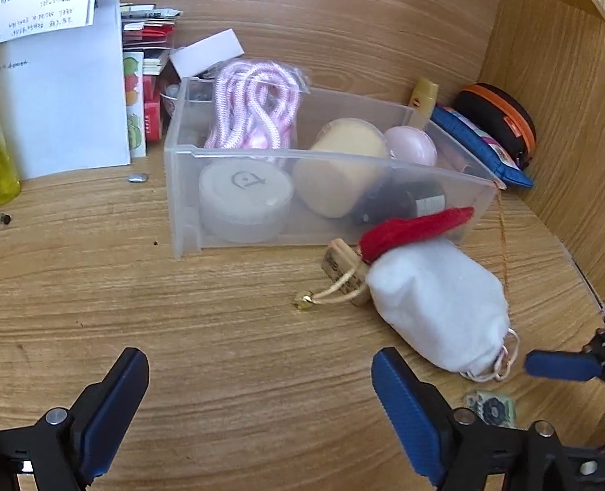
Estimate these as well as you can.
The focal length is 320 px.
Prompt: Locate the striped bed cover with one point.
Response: Not in frame

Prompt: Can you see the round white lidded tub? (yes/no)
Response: Yes

